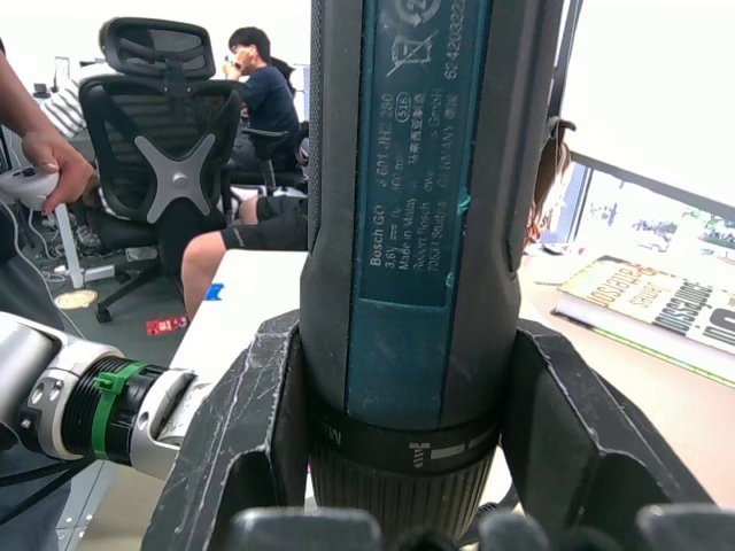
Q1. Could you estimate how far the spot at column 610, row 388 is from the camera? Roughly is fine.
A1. About 6 centimetres.

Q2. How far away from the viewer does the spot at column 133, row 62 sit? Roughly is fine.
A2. About 124 centimetres.

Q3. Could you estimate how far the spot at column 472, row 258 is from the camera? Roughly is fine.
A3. About 6 centimetres.

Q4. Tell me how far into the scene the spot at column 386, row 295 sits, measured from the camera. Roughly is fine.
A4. About 6 centimetres.

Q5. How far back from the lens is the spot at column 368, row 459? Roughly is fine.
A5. About 7 centimetres.

